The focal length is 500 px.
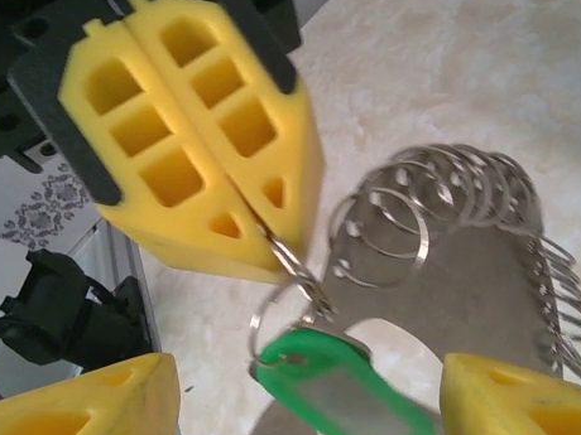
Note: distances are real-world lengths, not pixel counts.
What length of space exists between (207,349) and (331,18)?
0.47m

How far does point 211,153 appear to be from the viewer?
0.337 ft

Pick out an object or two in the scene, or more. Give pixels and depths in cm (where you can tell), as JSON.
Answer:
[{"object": "keyring", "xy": [471, 199]}, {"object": "key", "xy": [345, 402], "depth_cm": 11.6}]

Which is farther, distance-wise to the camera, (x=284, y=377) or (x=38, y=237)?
(x=38, y=237)

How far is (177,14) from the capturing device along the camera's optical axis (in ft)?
0.34

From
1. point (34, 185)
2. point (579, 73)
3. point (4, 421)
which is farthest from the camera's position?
point (34, 185)

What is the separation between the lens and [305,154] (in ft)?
0.34

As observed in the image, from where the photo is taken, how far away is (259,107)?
10.6 centimetres

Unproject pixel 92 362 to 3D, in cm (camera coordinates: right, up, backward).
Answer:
(-19.4, -14.3, -50.2)

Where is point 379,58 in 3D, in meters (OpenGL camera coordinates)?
(0.100, 0.178, -0.544)

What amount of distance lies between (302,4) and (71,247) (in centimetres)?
53.1

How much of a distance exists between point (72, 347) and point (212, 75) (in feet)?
1.47

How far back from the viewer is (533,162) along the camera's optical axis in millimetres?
346

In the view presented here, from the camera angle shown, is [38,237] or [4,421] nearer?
[4,421]

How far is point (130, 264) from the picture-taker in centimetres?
65.5

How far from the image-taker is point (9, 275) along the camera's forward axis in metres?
0.44

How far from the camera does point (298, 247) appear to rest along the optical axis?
104 mm

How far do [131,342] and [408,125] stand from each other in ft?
1.15
